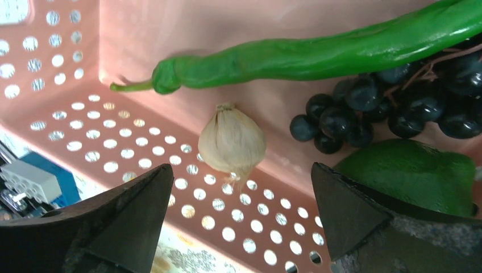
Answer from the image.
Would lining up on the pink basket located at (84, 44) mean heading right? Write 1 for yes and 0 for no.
0
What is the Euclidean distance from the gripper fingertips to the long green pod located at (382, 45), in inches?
Roughly 3.7 in.
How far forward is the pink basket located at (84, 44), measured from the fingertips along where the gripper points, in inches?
3.7 in more.
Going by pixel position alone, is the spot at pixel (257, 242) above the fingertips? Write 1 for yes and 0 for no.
0.
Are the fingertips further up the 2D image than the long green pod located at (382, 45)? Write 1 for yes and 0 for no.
0.
